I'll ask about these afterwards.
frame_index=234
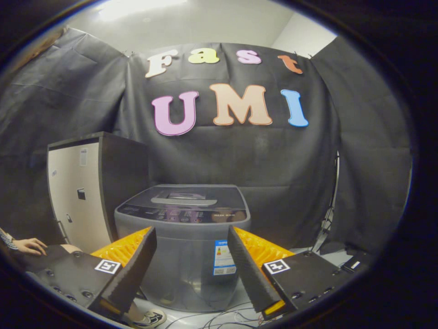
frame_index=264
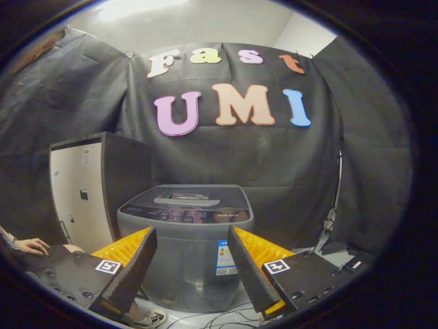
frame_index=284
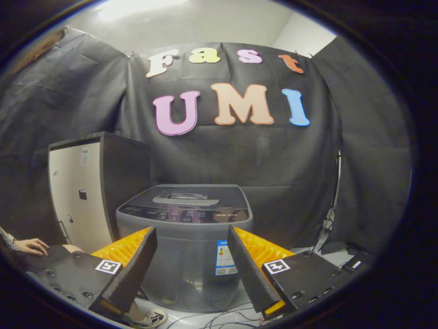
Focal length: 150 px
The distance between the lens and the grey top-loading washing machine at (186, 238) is twenty-nine centimetres.
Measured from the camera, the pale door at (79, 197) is thirty centimetres away.
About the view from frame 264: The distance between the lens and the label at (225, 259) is thirty centimetres.
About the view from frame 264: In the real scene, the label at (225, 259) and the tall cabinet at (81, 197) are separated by forty-six centimetres, point to point.
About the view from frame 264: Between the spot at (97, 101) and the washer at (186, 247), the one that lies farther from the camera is the spot at (97, 101).
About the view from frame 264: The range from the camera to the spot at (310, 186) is seventy-six centimetres.
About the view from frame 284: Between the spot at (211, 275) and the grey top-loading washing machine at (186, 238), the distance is seventeen centimetres.
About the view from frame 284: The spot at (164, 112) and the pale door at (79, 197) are sixty-eight centimetres apart.
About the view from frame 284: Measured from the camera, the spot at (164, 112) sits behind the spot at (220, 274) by forty-seven centimetres.
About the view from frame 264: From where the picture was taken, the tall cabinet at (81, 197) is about thirty centimetres away.
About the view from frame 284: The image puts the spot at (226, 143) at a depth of seventy-seven centimetres.
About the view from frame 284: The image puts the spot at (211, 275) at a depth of thirty centimetres.
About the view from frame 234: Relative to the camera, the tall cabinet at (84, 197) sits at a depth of thirty centimetres.
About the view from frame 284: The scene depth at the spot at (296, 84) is seventy-seven centimetres.
